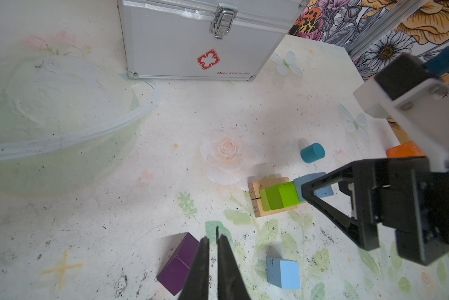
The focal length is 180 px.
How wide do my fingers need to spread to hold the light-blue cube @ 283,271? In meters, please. 0.041m
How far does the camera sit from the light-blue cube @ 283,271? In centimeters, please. 22.8cm
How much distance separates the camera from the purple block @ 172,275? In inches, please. 7.8in
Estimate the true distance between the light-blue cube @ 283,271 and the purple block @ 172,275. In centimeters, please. 13.9cm
